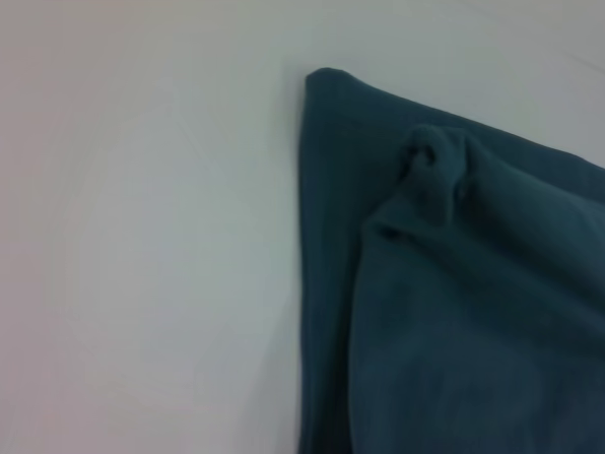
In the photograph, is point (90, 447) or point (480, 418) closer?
point (90, 447)

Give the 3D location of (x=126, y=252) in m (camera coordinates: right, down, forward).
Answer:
(-0.068, 0.010, 0.239)

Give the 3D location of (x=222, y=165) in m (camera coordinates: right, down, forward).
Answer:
(-0.035, -0.027, 0.271)

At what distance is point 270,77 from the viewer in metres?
0.302

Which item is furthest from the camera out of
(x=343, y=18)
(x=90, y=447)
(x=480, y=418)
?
(x=343, y=18)

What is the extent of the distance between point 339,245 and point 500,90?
0.165 m

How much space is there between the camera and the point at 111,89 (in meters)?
0.261

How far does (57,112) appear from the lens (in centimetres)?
24.8

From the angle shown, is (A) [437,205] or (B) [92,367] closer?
(B) [92,367]

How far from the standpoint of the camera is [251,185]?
27.3cm

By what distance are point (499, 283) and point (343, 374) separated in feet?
0.324

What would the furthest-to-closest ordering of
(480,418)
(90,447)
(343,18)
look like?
(343,18)
(480,418)
(90,447)

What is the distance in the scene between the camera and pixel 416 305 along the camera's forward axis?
0.936ft

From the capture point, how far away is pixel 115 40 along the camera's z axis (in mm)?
271

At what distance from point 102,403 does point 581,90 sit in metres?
0.356

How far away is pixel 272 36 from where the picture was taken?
31.3 centimetres

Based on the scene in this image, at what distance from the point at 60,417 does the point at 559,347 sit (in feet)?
0.758

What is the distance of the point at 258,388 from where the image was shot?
0.797 feet

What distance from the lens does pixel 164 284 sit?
24.1 cm

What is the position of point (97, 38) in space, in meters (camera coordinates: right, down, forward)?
(-0.088, -0.081, 0.268)

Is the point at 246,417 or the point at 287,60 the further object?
the point at 287,60

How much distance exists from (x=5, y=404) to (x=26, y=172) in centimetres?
8.5

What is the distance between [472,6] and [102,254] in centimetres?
28.9
